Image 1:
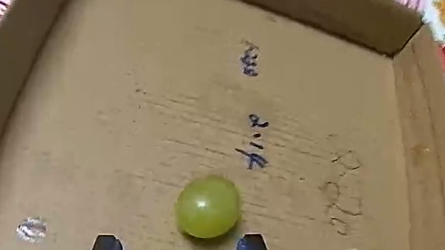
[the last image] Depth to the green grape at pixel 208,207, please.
That's 15.3 centimetres.
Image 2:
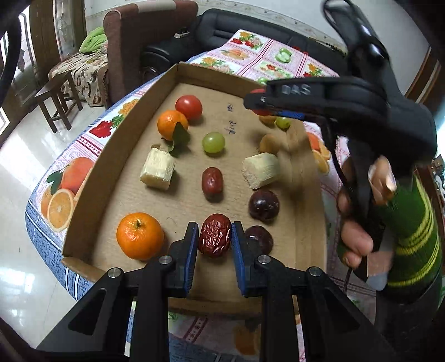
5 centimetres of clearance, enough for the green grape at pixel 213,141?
Yes
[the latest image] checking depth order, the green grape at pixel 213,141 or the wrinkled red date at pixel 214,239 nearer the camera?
The wrinkled red date, by the look of it.
